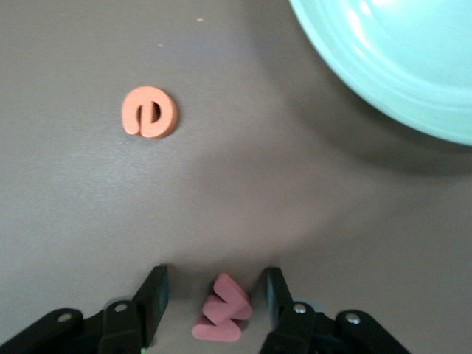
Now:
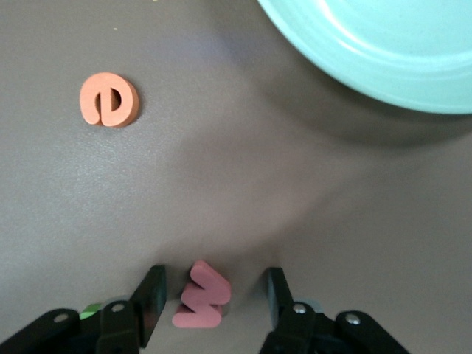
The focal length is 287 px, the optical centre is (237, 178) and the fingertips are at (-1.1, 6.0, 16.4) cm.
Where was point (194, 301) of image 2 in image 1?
[215, 314]
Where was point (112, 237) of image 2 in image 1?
[140, 243]
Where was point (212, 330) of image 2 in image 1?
[231, 344]
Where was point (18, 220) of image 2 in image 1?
[53, 220]
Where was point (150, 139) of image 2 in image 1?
[184, 151]
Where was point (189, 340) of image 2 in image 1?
[207, 352]
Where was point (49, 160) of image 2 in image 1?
[87, 165]
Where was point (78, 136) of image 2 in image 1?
[116, 145]
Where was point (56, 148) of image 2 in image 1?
[94, 154]
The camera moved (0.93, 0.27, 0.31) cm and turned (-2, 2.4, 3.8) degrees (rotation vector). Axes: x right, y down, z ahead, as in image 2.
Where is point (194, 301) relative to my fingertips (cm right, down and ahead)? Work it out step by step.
Same point in image 1: (215, 314)
Lens distortion: small
Corrected for the turn = (215, 314) rotated by (2, -2.4, -3.8) degrees = (212, 304)
Disparity in x = 212 − 194 = 18 px
Pixels from centre = 212 − 237 = -25 px
Depth = (focal length × move right − pixels from centre × move ahead) ÷ disparity = (287 × 0.93 − (-25) × 0.31) ÷ 18 = (266.91 − (-7.75)) ÷ 18 = 274.66 ÷ 18 = 15.3 cm
Right of the camera = (x − centre x) × depth ÷ focal length = (194 − 237) × 15.3 ÷ 287 = -2.3 cm
Down from the camera = (y − centre y) × depth ÷ focal length = (301 − 178) × 15.3 ÷ 287 = 6.6 cm
Offset = (right, down, depth) − fingertips = (-2.3, 6.6, 15.3) − (-1.1, 6.0, 16.4) = (-1.2, 0.6, -1.1) cm
Between the fingers? yes
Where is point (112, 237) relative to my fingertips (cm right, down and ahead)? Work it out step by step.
Same point in image 1: (140, 243)
Lens distortion: small
Corrected for the turn = (140, 243) rotated by (2, -2.4, -3.8) degrees = (131, 240)
Disparity in x = 131 − 112 = 19 px
Pixels from centre = 131 − 237 = -106 px
Depth = (focal length × move right − pixels from centre × move ahead) ÷ disparity = (287 × 0.93 − (-106) × 0.31) ÷ 19 = (266.91 − (-32.86)) ÷ 19 = 299.77 ÷ 19 = 15.8 cm
Right of the camera = (x − centre x) × depth ÷ focal length = (112 − 237) × 15.8 ÷ 287 = -6.9 cm
Down from the camera = (y − centre y) × depth ÷ focal length = (237 − 178) × 15.8 ÷ 287 = 3.2 cm
Offset = (right, down, depth) − fingertips = (-6.9, 3.2, 15.8) − (-1.1, 6.0, 16.4) = (-5.8, -2.8, -0.6) cm
Between the fingers? no
